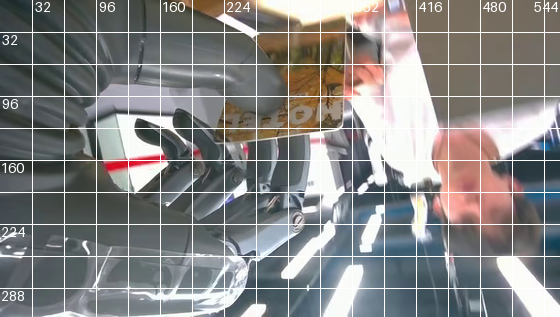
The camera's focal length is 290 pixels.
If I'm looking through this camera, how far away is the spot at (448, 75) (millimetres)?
approximately 221 mm
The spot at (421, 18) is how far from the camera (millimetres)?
approximately 239 mm
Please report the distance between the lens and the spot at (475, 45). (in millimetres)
approximately 217 mm
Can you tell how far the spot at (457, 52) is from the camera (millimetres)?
approximately 222 mm
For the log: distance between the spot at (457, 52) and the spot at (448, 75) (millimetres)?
approximately 20 mm
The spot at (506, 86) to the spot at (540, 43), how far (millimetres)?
approximately 37 mm
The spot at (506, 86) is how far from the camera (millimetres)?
approximately 202 mm
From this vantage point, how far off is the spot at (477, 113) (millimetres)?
approximately 206 mm
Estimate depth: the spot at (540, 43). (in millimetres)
approximately 200 mm
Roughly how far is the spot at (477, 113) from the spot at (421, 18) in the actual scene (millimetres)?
approximately 96 mm
